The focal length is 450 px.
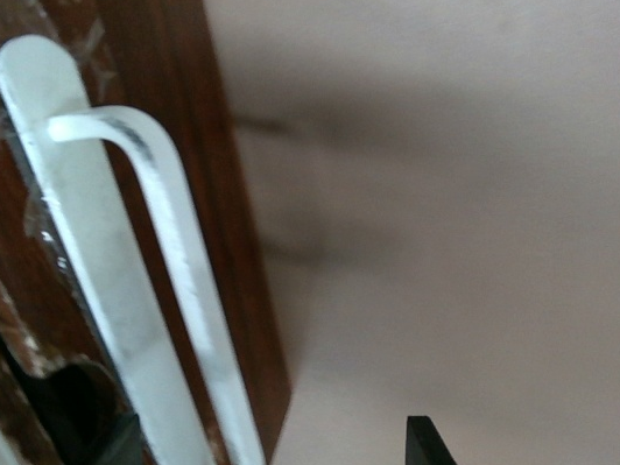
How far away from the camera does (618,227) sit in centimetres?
27.3

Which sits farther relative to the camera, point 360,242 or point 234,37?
point 360,242

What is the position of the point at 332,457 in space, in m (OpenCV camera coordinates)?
(0.022, 0.215, 0.421)

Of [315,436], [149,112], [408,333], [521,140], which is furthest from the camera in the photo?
[315,436]

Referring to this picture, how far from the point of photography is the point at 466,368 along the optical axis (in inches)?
13.45

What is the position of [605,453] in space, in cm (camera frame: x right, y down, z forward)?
(23.5, 17.6, 35.3)

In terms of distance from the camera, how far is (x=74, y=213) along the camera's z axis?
13.7 centimetres

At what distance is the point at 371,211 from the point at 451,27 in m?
0.115

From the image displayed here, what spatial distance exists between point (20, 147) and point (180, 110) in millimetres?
107

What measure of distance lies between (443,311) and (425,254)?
0.159 ft

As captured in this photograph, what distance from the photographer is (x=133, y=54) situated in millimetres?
192

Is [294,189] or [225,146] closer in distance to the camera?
[225,146]

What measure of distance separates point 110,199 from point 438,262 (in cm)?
22.2

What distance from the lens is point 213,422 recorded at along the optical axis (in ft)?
0.667

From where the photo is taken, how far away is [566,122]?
0.253 metres

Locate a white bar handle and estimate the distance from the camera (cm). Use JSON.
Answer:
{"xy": [178, 284], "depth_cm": 14.5}

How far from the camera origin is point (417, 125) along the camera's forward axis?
0.270 metres

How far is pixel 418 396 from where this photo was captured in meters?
0.364
